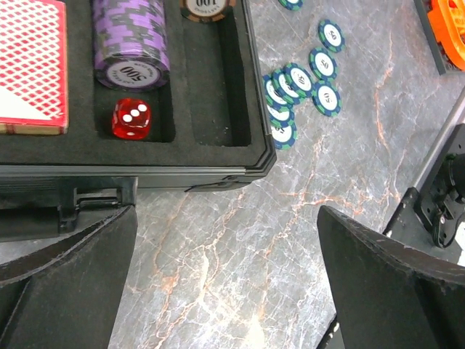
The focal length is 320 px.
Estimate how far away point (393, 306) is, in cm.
8.1
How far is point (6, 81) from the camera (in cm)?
13.0
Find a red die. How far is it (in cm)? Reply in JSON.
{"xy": [132, 112], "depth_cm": 16.7}
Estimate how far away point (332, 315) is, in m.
0.281
